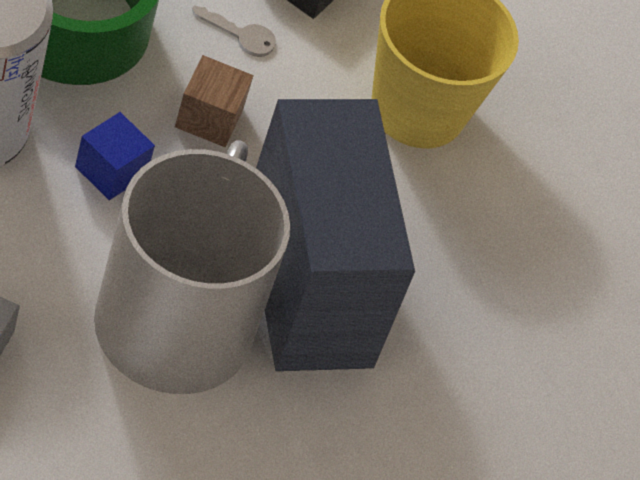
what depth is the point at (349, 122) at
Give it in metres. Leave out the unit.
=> 1.39
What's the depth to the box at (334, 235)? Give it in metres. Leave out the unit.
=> 1.34
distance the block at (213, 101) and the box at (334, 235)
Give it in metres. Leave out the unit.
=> 0.16
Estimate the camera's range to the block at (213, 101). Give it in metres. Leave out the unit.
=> 1.46
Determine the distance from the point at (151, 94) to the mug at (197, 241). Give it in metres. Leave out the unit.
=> 0.12
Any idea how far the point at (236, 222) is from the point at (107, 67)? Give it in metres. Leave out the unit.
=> 0.15
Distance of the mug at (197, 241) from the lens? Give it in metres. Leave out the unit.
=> 1.41
